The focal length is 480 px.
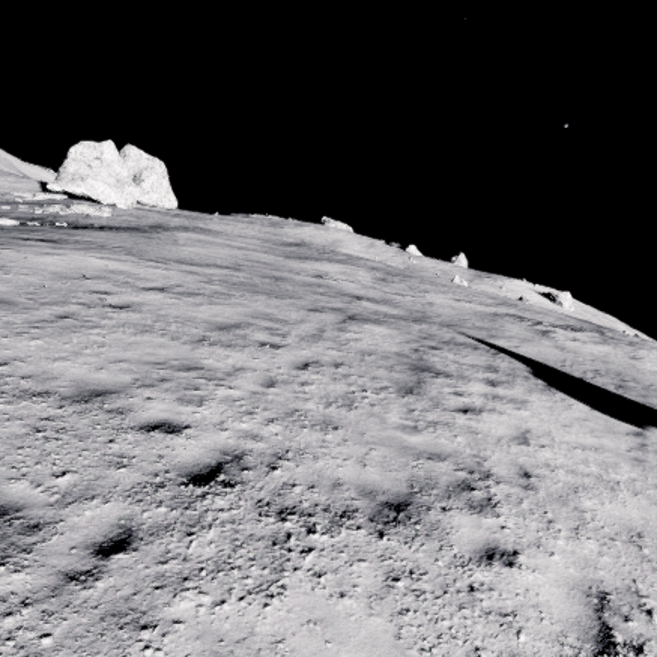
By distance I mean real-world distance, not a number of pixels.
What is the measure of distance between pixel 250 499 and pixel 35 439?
247 centimetres

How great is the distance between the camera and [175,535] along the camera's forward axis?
4.37m

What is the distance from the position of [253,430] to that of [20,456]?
2813mm

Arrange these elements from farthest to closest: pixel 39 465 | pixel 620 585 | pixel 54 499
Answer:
pixel 620 585
pixel 39 465
pixel 54 499

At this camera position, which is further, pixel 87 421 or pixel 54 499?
pixel 87 421

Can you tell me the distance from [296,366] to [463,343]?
25.2 ft

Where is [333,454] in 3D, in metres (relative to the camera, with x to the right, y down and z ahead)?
(0.03, 1.69, 6.53)

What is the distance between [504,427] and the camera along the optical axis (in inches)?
361

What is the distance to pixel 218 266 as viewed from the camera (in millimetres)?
16928

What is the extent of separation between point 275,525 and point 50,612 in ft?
7.04

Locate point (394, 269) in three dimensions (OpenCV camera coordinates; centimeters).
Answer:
(443, -409, 3411)

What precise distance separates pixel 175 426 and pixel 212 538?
1.98m

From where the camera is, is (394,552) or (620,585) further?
(620,585)

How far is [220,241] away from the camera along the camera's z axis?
2729 cm

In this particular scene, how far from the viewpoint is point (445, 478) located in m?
6.76

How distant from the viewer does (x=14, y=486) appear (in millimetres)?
4344

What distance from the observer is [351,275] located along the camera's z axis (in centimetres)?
2358

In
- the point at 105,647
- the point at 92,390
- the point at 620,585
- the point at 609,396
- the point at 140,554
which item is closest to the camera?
the point at 105,647

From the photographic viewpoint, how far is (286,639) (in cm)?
375

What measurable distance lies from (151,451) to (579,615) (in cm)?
469

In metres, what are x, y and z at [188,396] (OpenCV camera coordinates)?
(-2.09, 1.00, 6.95)

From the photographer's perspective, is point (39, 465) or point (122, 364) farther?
point (122, 364)

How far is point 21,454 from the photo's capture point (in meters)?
4.77
